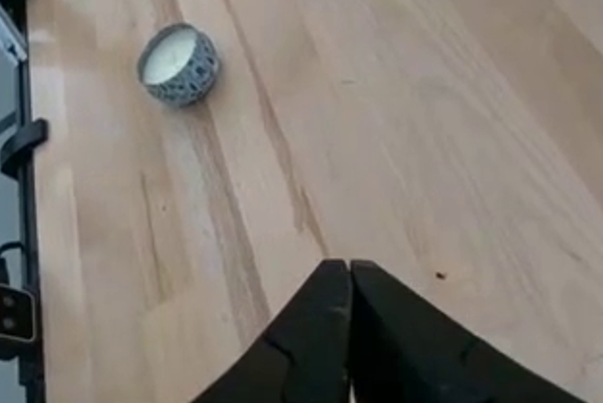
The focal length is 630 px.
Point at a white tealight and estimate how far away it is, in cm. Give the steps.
Location: (170, 54)
Opposite edges: (144, 81), (194, 32)
Size in the image = √((194 − 144)² + (81 − 32)²) = 70 px
True size ≈ 5.4 cm
Distance = focal length × true size / size in the image = 630 × 5.4 / 70 = 48.6 cm
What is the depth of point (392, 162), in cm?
38.0
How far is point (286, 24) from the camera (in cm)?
48.1
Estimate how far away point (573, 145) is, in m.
0.33
